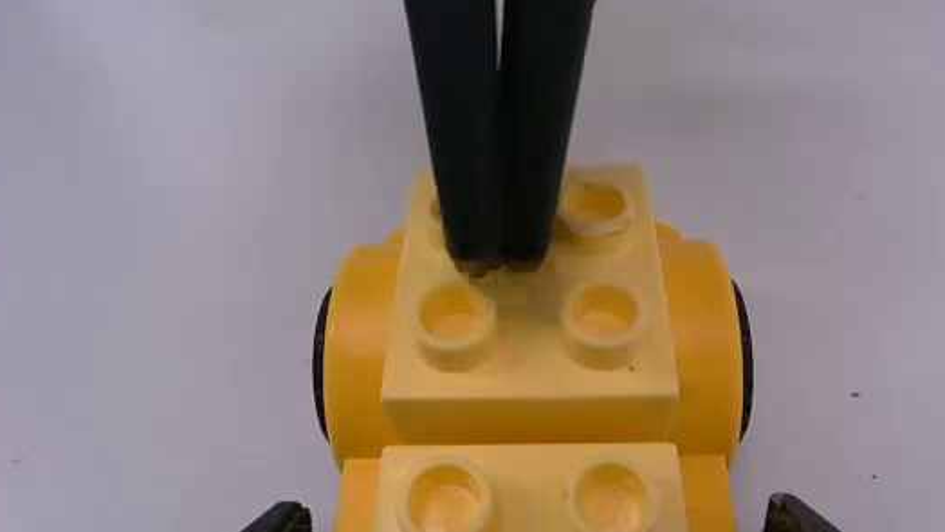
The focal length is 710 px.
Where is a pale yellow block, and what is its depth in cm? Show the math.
Pixel: (556, 354)
Edges: (393, 309), (665, 302)
Apparent size = √((665 - 393)² + (309 - 302)²) = 272 px
Real size ≈ 3.2 cm
Distance = focal length · real size / apparent size = 710 · 3.2 / 272 = 8.4 cm
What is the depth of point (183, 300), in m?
0.137
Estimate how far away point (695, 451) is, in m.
0.094
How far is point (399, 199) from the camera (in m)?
0.151
